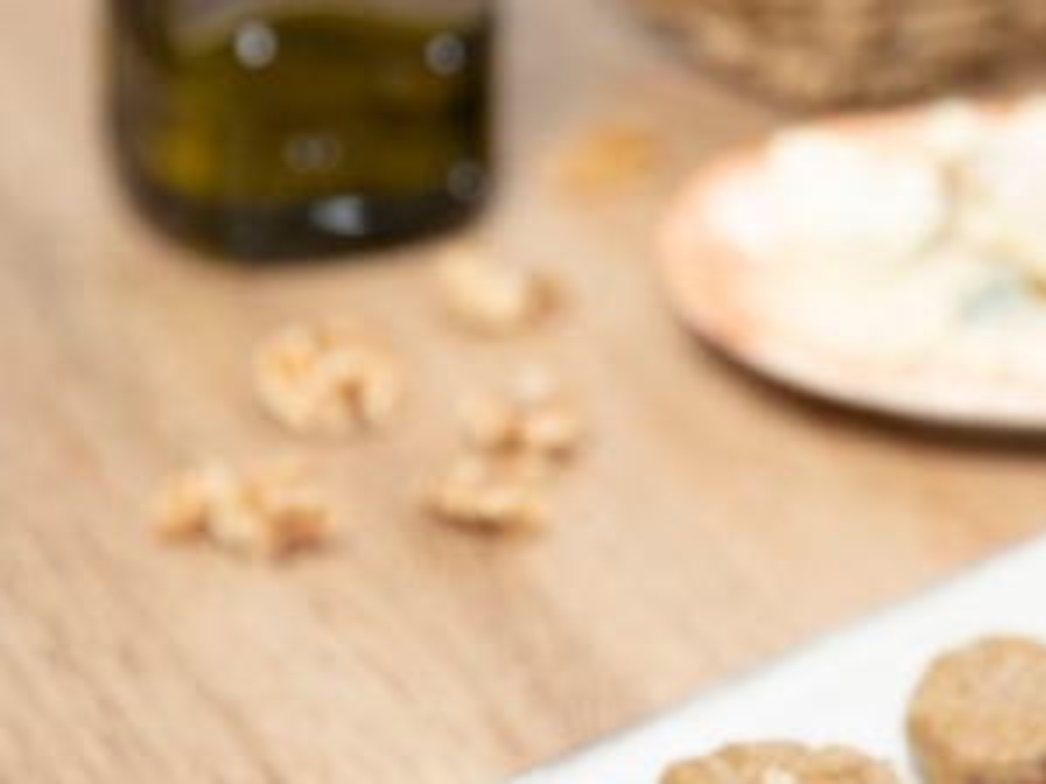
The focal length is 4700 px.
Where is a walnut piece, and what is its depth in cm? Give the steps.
Position in the image: (250, 509)
Endpoints: (152, 509), (334, 505)
Size in the image = √((334 − 152)² + (509 − 505)²) = 182 px
Actual size ≈ 3.3 cm
Distance from the camera = focal length × actual size / size in the image = 4700 × 3.3 / 182 = 85.2 cm
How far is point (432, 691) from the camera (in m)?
0.828
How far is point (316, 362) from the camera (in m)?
0.906
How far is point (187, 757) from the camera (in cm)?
80.6
